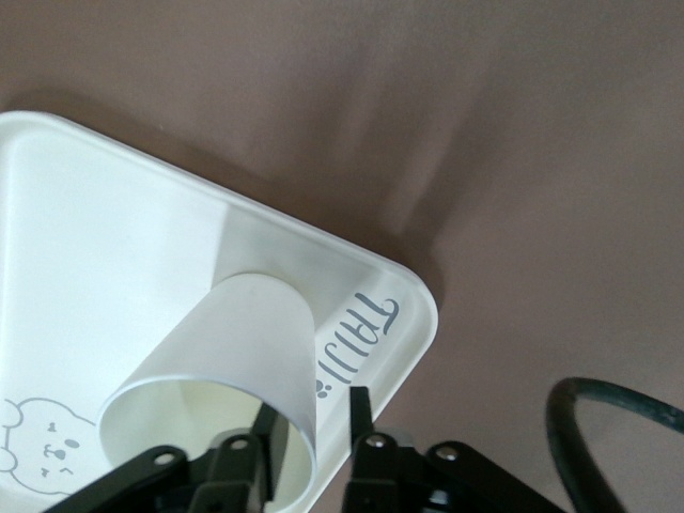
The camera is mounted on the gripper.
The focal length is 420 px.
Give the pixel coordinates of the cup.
(251, 342)
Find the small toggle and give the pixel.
I can't find the small toggle in this picture.
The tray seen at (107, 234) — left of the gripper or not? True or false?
true
